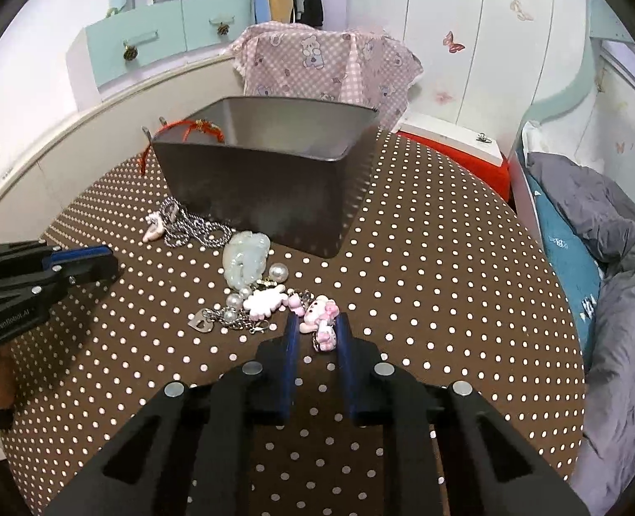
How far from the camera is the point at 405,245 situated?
0.17 m

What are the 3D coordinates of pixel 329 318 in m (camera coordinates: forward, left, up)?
(0.127, -0.006, -0.030)

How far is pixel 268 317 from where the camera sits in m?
0.13

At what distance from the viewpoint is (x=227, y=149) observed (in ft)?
0.41

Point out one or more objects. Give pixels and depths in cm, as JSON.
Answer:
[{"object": "pink-and-white cat charm", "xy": [321, 318], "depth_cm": 12.6}]

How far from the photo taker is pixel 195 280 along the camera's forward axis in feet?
0.49

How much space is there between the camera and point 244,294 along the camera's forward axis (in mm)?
136

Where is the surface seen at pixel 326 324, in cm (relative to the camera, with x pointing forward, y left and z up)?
(12.3, -0.4, -3.3)

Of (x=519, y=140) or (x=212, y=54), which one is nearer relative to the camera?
(x=212, y=54)

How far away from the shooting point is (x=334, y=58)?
656 millimetres

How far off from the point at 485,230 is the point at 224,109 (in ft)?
0.83

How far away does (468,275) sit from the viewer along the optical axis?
15.2 cm

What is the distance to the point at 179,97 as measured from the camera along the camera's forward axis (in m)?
0.63

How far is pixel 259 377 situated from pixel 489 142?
59.41 inches

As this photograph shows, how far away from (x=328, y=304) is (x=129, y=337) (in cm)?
12.3

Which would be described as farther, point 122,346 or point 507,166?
point 507,166

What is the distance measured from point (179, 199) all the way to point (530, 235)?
309 mm

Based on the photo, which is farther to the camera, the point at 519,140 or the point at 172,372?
the point at 519,140
